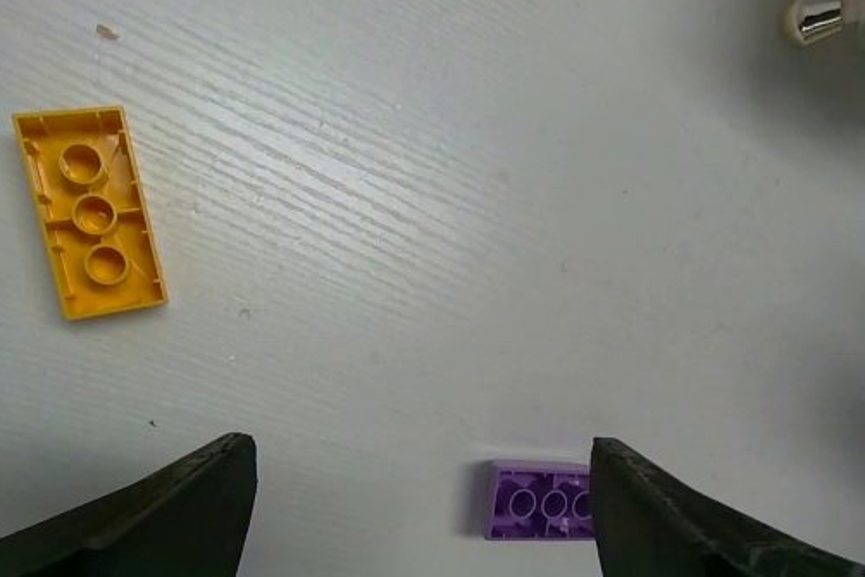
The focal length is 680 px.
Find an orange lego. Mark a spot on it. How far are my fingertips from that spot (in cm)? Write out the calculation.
Where the fingertips would meet: at (419, 451), depth ≈ 14.9 cm
Orange lego: at (83, 174), depth ≈ 21.5 cm
Ahead = object depth - fingertip depth = 21.5 - 14.9 = 6.6 cm
Right of the fingertips ≈ -11.0 cm
Down from the fingertips ≈ -8.1 cm
Straight-line distance = √(ahead² + right² + down²) = √(6.6² + (-11.0)² + (-8.1)²) = 15.2 cm
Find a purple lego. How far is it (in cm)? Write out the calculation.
Position in the image: (538, 498)
Edge pixels: (540, 538), (542, 464)
Apparent size = √((542 - 540)² + (538 - 464)²) = 74 px
True size ≈ 3.3 cm
Depth = focal length · true size / apparent size = 680 · 3.3 / 74 = 30.3 cm
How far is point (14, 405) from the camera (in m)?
0.230
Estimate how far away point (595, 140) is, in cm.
30.8
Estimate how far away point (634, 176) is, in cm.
31.9
